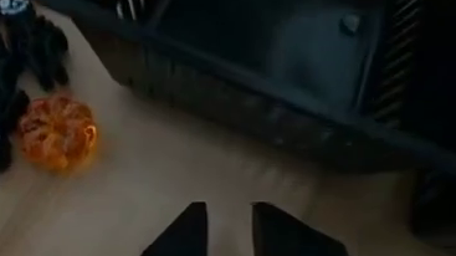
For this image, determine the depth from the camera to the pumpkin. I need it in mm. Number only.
122

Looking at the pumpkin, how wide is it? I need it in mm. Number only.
24

